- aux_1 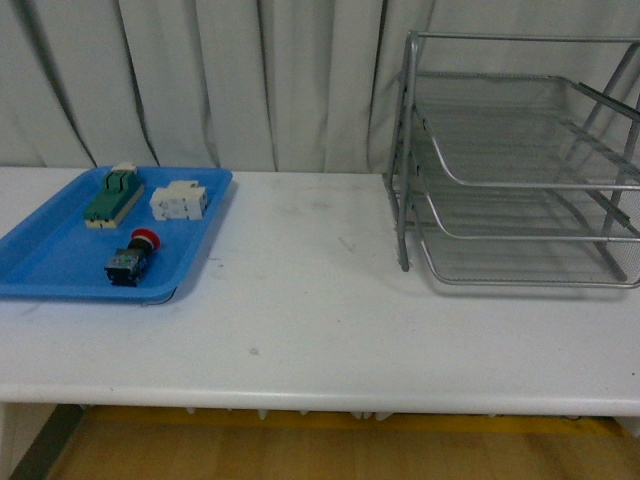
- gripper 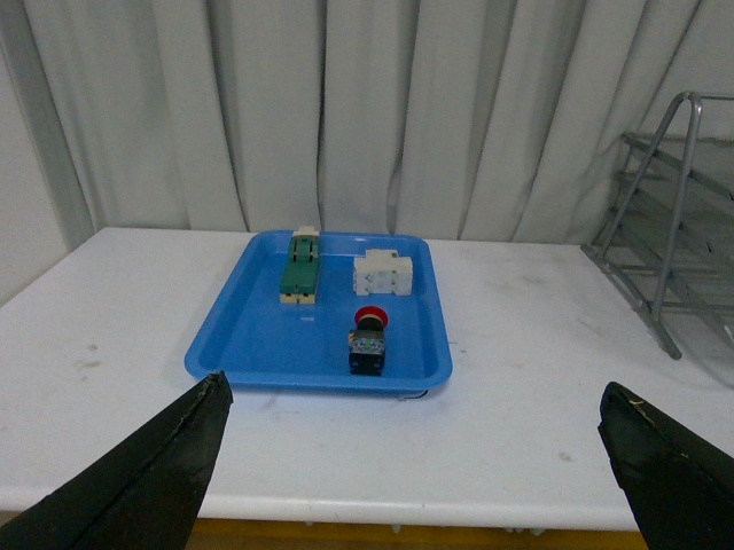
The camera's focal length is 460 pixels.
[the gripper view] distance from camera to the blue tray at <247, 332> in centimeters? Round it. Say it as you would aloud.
fifty-three centimetres
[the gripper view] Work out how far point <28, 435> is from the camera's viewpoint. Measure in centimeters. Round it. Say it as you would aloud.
forty centimetres
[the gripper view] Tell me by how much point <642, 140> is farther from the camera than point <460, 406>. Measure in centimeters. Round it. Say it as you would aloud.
seventeen centimetres
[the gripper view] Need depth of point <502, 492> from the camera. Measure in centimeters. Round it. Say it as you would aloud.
thirty-seven centimetres
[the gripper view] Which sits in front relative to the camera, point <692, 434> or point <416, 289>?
point <692, 434>
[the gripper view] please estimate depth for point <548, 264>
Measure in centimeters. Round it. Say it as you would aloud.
seventy centimetres
